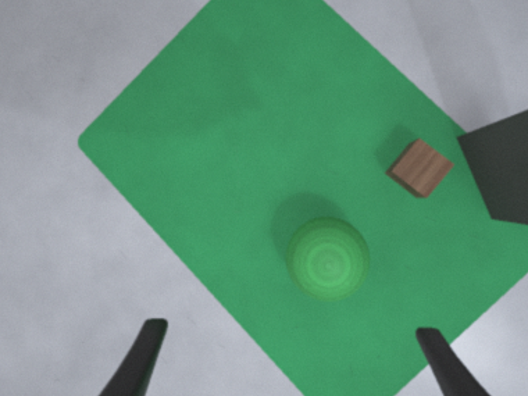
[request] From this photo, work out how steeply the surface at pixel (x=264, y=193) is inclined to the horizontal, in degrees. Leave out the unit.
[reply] 0
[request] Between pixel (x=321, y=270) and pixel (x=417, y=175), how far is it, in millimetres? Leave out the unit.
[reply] 92
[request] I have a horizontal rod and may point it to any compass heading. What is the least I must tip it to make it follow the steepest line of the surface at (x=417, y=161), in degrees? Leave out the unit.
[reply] 0
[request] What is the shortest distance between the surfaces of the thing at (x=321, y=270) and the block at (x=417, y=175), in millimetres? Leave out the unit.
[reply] 45
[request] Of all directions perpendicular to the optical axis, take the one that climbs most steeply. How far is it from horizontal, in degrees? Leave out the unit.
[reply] 8
